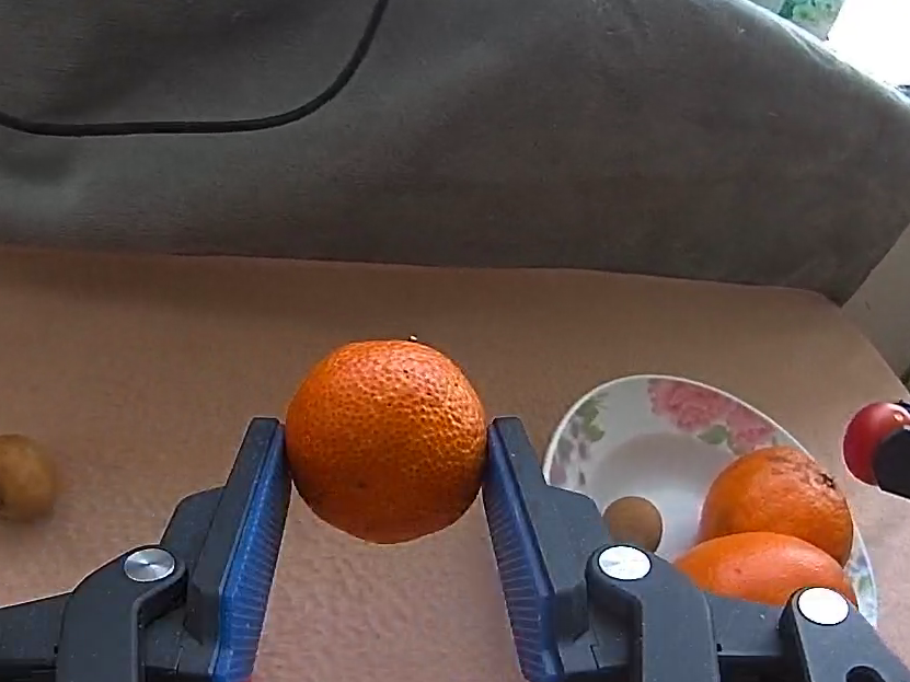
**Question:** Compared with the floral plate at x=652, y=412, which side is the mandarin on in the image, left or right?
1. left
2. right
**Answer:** 1.

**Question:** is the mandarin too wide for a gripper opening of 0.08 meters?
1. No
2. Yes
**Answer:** 1.

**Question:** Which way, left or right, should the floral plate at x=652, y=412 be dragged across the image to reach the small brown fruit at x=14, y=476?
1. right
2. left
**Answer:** 2.

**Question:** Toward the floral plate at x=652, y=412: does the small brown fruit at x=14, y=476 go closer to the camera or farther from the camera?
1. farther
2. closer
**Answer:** 1.

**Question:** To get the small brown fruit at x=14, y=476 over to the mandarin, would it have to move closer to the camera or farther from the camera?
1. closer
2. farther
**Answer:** 1.

